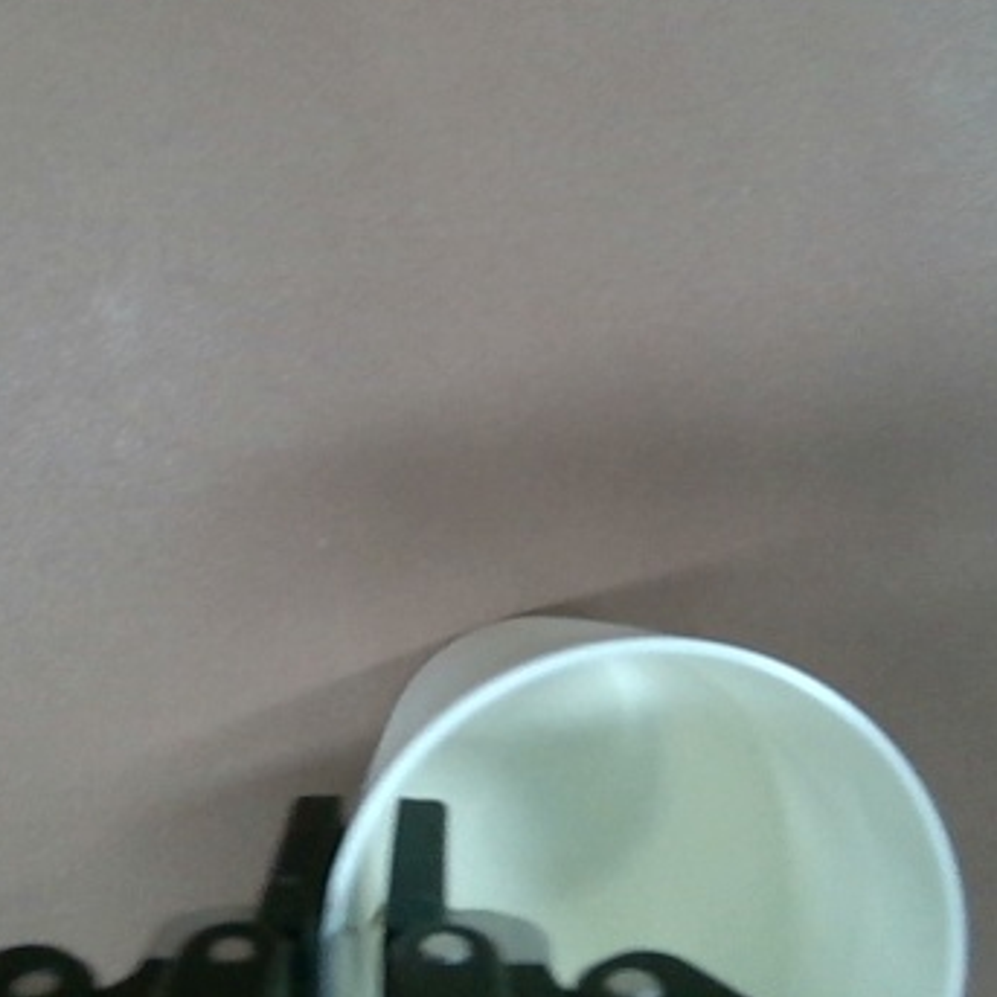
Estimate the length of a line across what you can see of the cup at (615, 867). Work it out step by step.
Physical size ~ 7.7 cm
Opposite edges: (331, 890), (945, 841)
Size in pixels = sqrt((945 - 331)**2 + (890 - 841)**2) = 616 px
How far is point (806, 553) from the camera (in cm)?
21.6
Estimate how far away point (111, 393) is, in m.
0.209
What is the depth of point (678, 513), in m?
0.215
